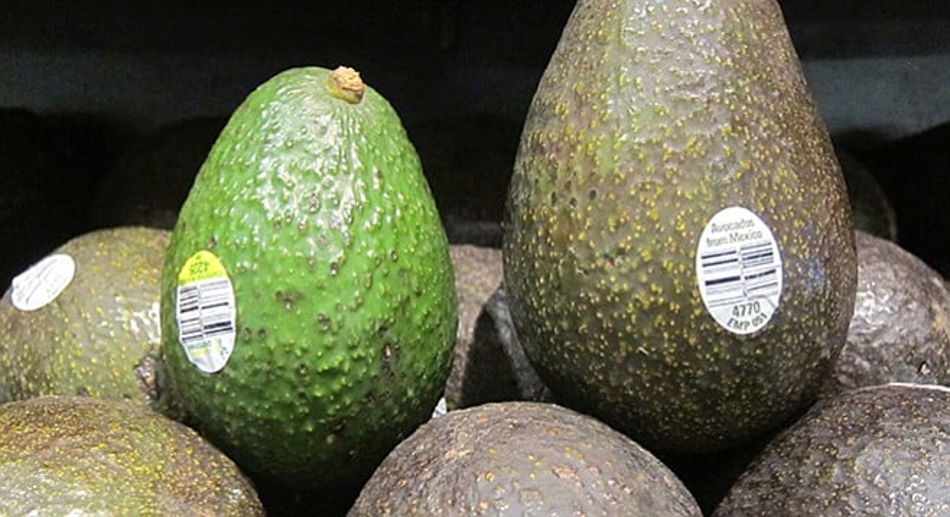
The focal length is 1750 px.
Is the oval produce sticker at pixel x=739, y=270 out past 70 cm from the camera? Return JSON. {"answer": false}
Say whether point x=540, y=298 is located less than 60 cm from the camera that shot this. Return JSON. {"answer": true}
Tell me how far into the scene the avocado in background at pixel x=309, y=286 sits, measured from the camera. Report lengths in cm. Return JSON. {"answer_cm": 38.4}
Can you measure the oval produce sticker at pixel x=739, y=270 to the avocado in background at pixel x=309, y=286 in cm? Return JSON. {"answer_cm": 9.4}
Say whether point x=646, y=130 is located less than 20 cm from the camera that shot this. Return JSON. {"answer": false}
depth of point x=585, y=314
Report lengths in cm. Return JSON. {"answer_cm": 38.7}
